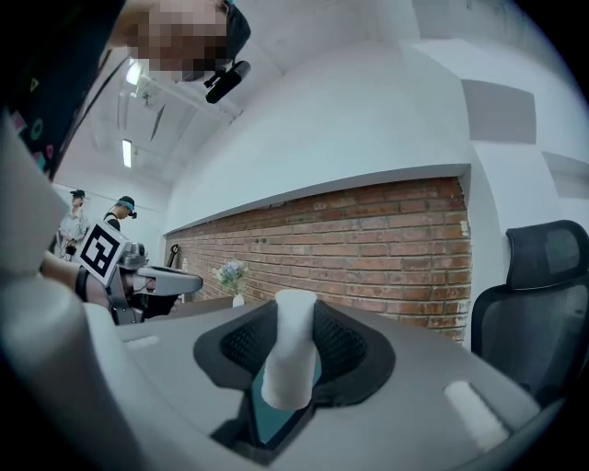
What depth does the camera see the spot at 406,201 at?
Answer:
475 millimeters
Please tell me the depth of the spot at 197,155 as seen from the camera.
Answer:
2121 millimeters
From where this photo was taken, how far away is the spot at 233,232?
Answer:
1082 millimeters
